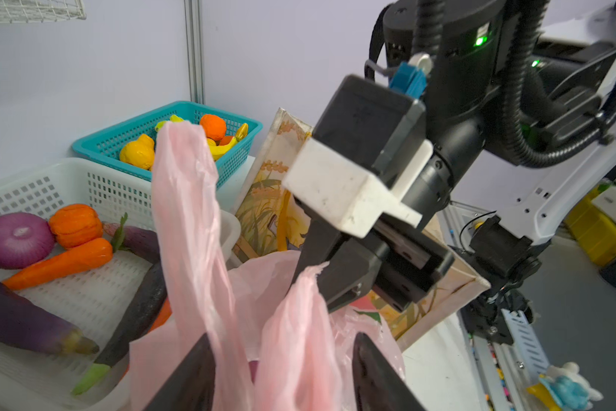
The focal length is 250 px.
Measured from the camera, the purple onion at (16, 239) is 33 centimeters away.
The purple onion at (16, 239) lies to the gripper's left.
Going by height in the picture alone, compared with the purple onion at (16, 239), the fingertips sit lower.
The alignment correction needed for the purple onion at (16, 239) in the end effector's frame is 35 centimeters to the left and 10 centimeters down.
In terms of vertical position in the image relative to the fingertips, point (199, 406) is further down.
